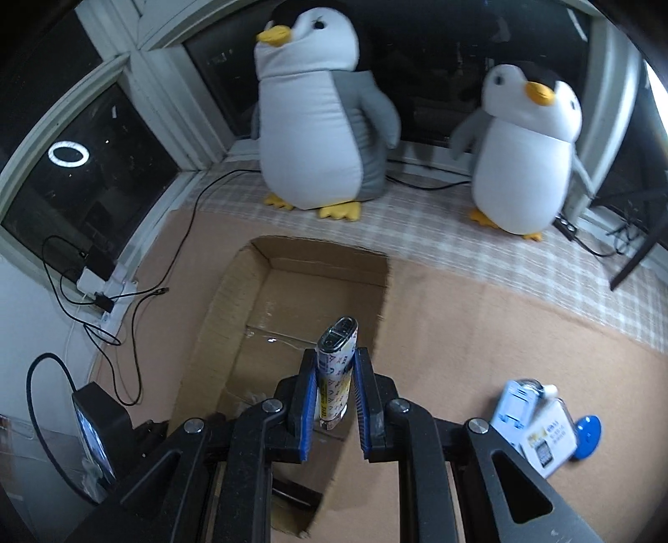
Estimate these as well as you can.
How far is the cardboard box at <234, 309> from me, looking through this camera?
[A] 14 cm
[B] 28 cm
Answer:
B
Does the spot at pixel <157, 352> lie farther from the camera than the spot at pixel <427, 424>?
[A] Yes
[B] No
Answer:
A
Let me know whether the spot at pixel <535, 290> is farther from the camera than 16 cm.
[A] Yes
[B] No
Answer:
A
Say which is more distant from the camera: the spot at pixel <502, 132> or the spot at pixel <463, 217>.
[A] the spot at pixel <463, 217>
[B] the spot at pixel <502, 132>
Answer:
A
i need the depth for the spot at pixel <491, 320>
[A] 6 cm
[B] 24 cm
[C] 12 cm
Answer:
B
